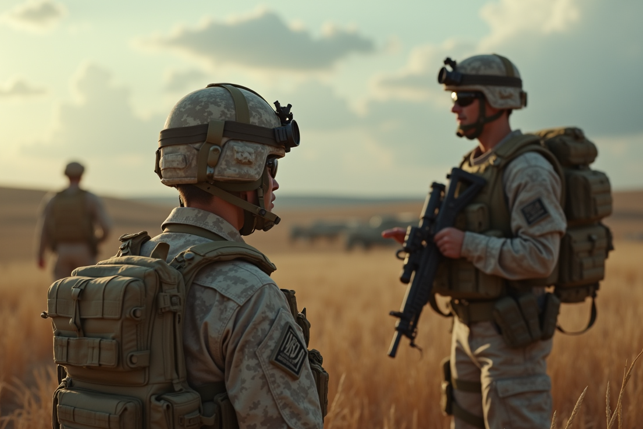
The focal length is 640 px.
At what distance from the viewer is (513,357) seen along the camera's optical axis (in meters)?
3.27

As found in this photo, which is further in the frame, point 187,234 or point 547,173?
point 547,173

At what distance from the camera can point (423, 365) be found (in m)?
4.68

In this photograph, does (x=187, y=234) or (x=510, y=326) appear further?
(x=510, y=326)

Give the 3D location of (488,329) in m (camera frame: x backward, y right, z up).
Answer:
(-3.34, 0.88, -0.60)

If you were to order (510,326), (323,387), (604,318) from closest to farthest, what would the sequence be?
(323,387)
(510,326)
(604,318)

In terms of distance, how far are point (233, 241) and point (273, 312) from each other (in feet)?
0.95

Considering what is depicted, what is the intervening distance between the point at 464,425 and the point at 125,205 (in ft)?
254

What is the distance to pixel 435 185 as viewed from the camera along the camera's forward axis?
3.61m

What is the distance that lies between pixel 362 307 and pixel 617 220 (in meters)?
62.7

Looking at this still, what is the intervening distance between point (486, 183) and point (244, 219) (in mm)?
1727

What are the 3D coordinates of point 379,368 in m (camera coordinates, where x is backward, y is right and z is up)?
(-5.13, 0.47, -1.24)

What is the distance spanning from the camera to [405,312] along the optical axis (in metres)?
3.49

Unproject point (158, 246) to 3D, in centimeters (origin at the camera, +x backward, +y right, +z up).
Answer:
(-191, -49, -10)

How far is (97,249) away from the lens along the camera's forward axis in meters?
8.33

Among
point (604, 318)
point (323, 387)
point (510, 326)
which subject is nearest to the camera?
point (323, 387)

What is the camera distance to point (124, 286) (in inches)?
66.7

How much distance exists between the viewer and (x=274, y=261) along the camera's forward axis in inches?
880

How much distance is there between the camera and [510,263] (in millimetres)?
3236

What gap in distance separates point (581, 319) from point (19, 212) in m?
63.8

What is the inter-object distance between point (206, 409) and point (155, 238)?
24.0 inches

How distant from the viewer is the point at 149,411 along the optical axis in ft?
5.65

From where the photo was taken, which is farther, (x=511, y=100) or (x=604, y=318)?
(x=604, y=318)
